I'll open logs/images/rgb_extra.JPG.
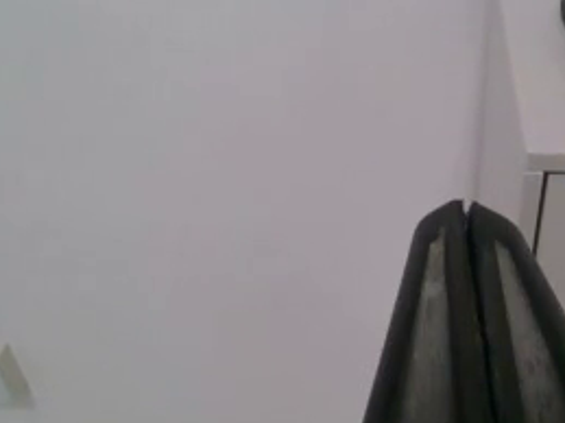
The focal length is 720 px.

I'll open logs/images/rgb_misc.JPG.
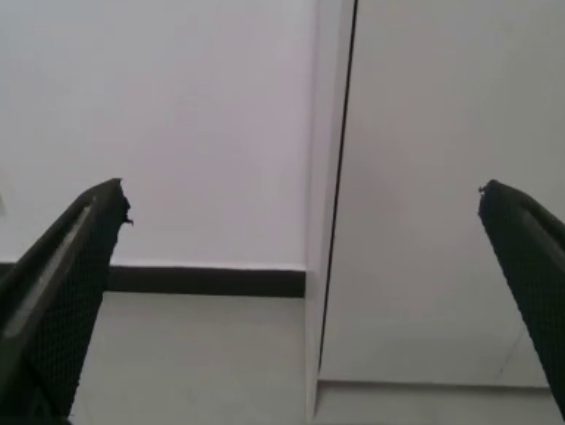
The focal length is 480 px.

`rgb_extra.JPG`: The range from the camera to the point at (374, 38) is 0.486 metres.
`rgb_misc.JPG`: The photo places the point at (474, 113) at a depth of 0.335 metres.
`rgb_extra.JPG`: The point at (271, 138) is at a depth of 0.543 metres.
